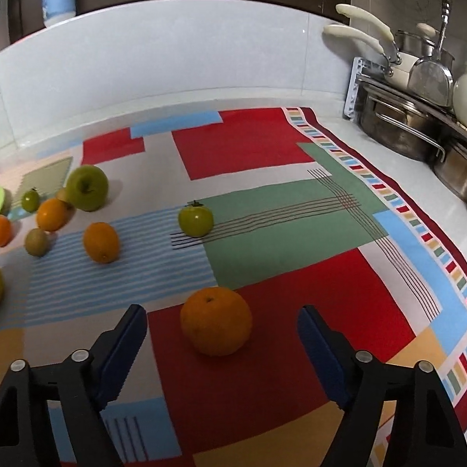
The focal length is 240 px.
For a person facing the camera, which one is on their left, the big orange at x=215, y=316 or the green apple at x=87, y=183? The big orange.
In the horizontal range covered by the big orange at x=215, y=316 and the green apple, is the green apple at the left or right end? Left.
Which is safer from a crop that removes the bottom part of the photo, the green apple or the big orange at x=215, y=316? The green apple.
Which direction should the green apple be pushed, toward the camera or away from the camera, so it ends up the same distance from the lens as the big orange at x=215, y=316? Toward the camera.
